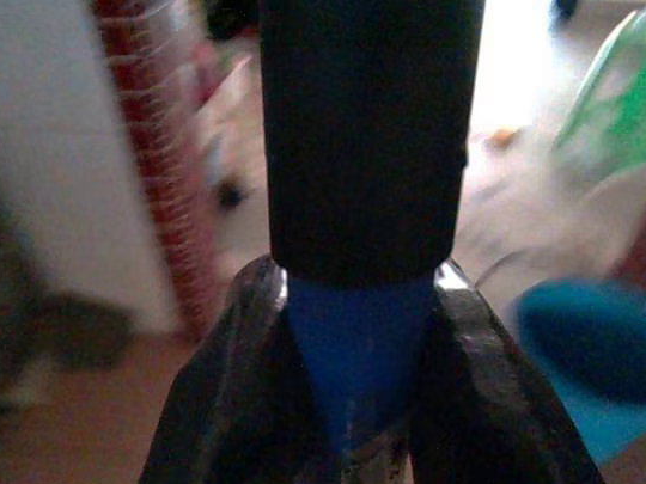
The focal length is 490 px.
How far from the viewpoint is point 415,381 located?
0.243 feet

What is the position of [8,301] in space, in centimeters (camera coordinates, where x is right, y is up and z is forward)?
(-57.2, -10.9, 85.9)

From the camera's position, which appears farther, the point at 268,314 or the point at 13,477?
the point at 13,477

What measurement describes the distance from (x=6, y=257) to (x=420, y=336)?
98.5 centimetres

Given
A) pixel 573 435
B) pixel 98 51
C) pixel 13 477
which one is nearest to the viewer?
pixel 573 435

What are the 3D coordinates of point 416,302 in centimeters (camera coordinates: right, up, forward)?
(1.2, -0.8, 6.3)

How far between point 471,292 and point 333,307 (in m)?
0.027

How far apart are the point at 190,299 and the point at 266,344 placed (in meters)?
0.894

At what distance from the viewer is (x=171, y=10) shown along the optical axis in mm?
707

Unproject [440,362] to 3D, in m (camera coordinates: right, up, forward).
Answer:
(0.016, -0.017, 0.068)

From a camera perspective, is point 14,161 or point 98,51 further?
point 14,161

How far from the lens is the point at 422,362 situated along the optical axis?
0.237 feet

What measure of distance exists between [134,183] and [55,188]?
0.163m

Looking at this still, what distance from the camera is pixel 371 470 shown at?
0.077 m

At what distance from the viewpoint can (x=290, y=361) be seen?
0.213 feet

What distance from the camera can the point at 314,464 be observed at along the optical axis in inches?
3.06

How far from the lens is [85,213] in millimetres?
849

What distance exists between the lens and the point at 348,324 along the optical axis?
6.1cm

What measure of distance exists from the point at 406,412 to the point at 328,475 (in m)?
0.016

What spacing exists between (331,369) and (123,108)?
0.722 meters

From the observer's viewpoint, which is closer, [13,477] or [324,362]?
[324,362]

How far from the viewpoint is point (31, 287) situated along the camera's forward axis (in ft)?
3.004

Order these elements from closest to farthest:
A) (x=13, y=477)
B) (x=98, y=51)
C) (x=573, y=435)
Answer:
(x=573, y=435), (x=98, y=51), (x=13, y=477)
